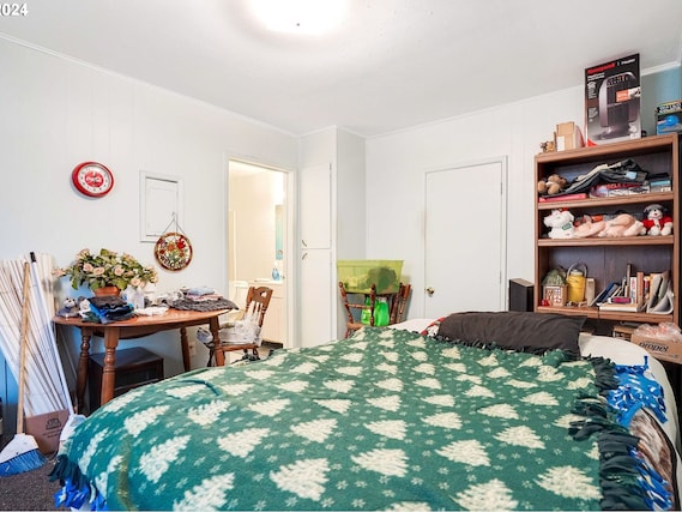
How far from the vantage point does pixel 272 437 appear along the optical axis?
937mm

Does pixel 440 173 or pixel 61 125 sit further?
pixel 440 173

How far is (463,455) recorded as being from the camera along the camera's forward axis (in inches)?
33.4

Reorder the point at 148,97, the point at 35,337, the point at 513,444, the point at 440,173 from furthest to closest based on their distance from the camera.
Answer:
the point at 440,173 → the point at 148,97 → the point at 35,337 → the point at 513,444

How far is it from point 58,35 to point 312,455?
292cm

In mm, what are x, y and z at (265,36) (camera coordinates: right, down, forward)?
(-458, -1341, 2327)

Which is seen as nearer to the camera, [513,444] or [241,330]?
[513,444]

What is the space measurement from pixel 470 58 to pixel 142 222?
108 inches

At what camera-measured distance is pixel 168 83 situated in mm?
3054

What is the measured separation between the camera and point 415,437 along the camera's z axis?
95 centimetres

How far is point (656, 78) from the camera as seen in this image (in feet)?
8.58

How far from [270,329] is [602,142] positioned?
397 centimetres

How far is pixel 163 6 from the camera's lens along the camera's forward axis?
2.08 metres

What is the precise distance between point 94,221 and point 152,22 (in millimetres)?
1435

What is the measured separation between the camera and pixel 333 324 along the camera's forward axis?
3909mm

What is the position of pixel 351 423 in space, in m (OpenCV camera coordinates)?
(0.03, 0.46, 1.03)

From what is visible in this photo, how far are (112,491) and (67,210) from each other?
2.41 meters

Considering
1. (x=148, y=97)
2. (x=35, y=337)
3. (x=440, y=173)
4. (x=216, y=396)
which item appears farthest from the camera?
(x=440, y=173)

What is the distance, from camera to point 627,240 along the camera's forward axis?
7.87 feet

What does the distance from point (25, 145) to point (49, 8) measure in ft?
2.84

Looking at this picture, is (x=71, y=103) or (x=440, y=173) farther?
(x=440, y=173)

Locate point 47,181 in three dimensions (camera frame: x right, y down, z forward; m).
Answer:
(-1.96, -0.50, 2.62)

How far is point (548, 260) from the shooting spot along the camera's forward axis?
118 inches
